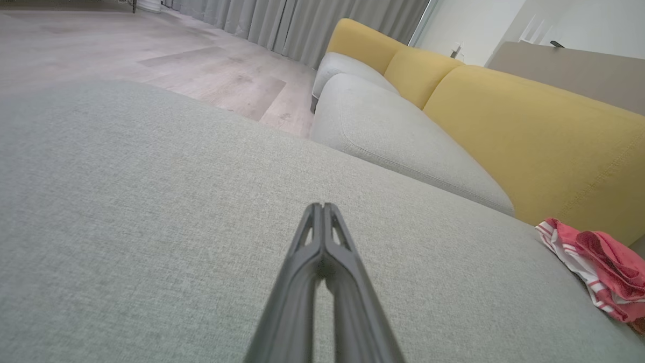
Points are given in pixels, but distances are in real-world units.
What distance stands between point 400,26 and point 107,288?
3787mm

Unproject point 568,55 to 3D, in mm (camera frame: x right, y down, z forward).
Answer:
(1087, -556, 1129)

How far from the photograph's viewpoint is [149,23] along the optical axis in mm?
2148

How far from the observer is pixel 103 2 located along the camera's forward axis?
6.992ft

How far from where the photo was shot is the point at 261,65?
2.405 meters

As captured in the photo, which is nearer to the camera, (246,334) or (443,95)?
(246,334)

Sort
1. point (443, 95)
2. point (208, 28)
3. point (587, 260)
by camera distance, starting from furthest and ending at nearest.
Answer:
1. point (208, 28)
2. point (443, 95)
3. point (587, 260)

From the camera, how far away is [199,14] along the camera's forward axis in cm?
314.3

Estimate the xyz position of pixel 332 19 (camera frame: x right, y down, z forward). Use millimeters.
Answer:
(115, -1941, 3184)

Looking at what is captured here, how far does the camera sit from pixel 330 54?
2329mm

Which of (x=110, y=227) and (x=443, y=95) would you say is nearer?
(x=110, y=227)

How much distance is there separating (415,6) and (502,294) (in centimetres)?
370.5

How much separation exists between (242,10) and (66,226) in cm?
371.1

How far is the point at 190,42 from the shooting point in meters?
2.142

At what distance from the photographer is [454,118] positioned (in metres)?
1.249

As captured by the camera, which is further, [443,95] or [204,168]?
[443,95]

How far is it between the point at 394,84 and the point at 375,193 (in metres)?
2.113

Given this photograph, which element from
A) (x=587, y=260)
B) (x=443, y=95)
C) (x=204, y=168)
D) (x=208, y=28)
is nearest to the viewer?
(x=204, y=168)

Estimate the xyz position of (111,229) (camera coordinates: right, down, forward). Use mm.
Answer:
(-133, 30, 160)

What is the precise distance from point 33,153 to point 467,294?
374mm

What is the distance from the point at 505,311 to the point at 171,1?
411.2 cm

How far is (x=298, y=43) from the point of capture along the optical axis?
3311 millimetres

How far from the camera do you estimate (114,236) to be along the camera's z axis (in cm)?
15.7
